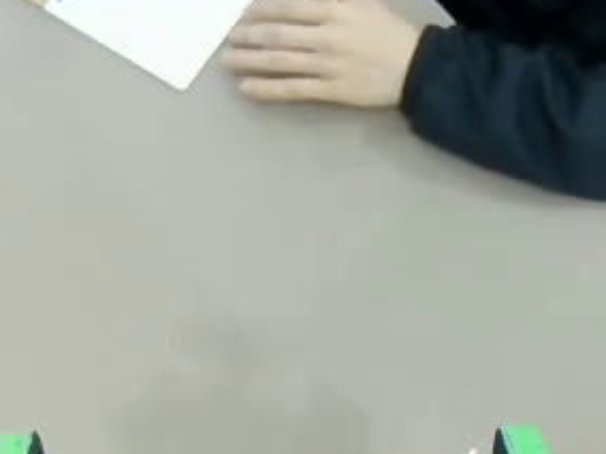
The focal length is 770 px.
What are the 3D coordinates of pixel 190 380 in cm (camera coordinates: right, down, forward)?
(-7.9, 10.7, 53.2)

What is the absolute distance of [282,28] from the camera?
0.553 m

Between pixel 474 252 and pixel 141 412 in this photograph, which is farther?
pixel 474 252

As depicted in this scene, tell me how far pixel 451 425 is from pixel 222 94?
298mm

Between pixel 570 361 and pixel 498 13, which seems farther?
pixel 498 13

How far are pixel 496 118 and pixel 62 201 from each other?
0.321m

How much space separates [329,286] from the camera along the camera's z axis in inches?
21.79

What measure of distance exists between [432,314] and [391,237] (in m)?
0.064

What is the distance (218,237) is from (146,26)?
182mm

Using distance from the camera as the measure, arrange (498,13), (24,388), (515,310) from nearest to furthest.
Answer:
(24,388) < (515,310) < (498,13)

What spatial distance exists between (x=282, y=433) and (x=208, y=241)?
0.147 m

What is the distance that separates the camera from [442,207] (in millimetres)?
574

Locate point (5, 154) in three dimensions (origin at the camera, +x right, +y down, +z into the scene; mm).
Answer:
(-227, -57, 562)

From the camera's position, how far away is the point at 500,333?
1.813 ft

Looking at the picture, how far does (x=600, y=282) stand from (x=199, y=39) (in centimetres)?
36.5

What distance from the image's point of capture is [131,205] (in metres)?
0.559

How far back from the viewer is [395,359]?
21.40 inches

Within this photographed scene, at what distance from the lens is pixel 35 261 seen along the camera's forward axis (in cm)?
54.5

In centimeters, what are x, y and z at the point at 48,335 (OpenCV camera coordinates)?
(-18.3, 7.6, 53.3)

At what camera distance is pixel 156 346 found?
1.757 feet

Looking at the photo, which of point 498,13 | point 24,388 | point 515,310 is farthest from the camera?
point 498,13

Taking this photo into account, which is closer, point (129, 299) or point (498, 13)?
point (129, 299)

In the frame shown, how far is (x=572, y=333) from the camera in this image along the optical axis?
1.825 feet
